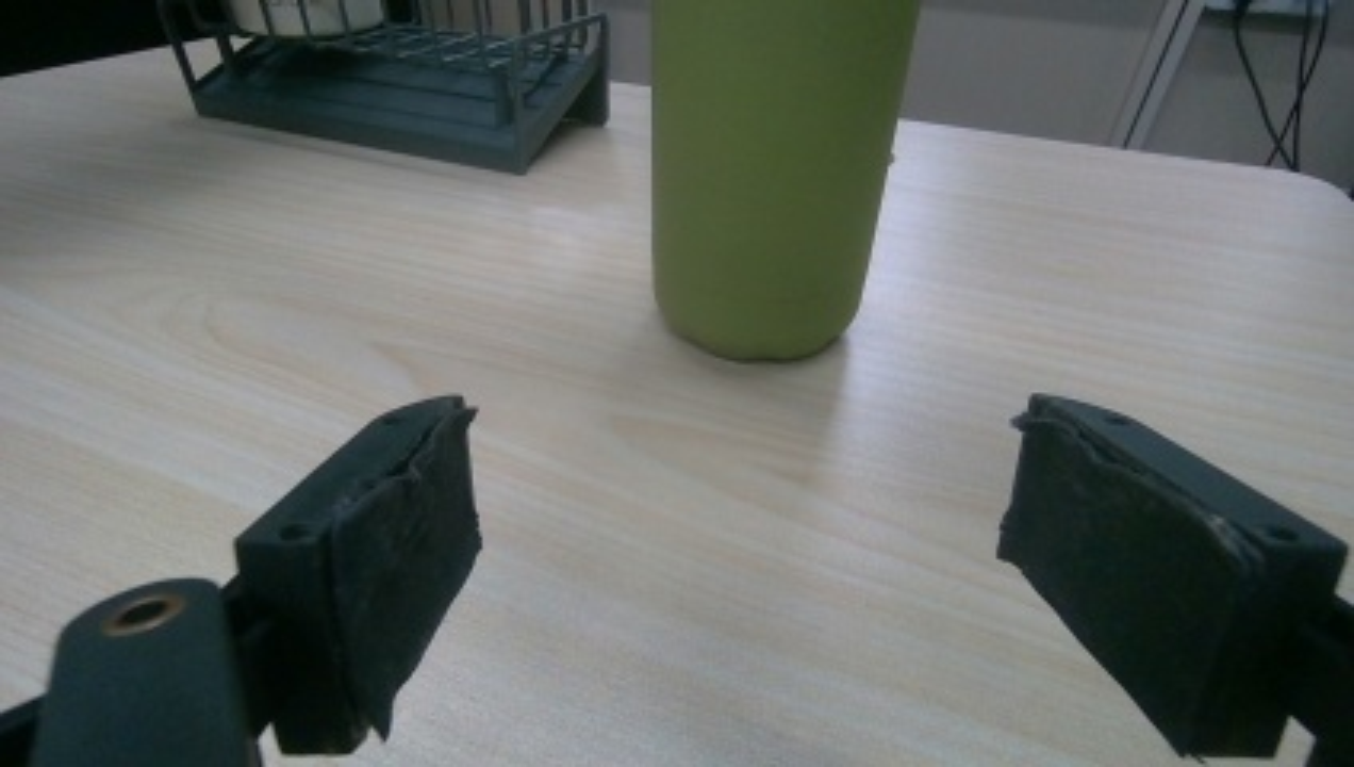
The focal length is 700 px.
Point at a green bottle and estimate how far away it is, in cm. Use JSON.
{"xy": [777, 71], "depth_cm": 16.8}
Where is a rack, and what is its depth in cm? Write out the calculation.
Location: (435, 78)
Opposite edges: (190, 86), (605, 86)
Size in pixels = 605 − 190 = 415 px
Actual size ≈ 24.6 cm
Depth = focal length × actual size ÷ size in pixels = 700 × 24.6 ÷ 415 = 41.5 cm
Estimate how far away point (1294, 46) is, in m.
1.18
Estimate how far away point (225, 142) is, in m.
0.38
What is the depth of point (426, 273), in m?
0.27
